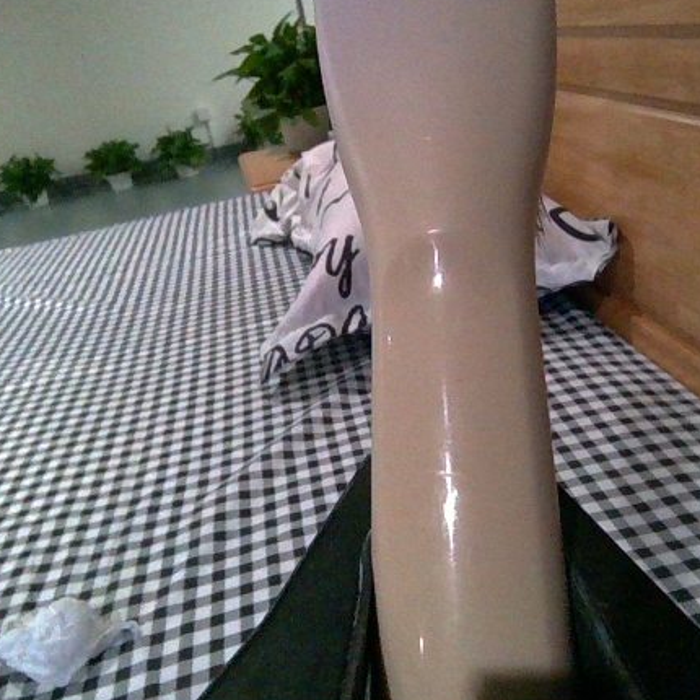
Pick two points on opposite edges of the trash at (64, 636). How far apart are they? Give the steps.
Physical span ~ 5.3 cm
Endpoints: (47, 605), (84, 672)
Apparent span = sqrt((84 - 47)**2 + (672 - 605)**2) = 77 px
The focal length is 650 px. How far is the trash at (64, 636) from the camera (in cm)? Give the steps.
Distance from the camera = focal length * physical span / apparent span = 650 * 5.3 / 77 = 44.7 cm
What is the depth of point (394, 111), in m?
0.10
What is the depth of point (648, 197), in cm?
61.9
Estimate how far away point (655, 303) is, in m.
0.64
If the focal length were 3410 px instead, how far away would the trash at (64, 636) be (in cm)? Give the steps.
Distance from the camera = focal length * physical span / apparent span = 3410 * 5.3 / 77 = 234.7 cm
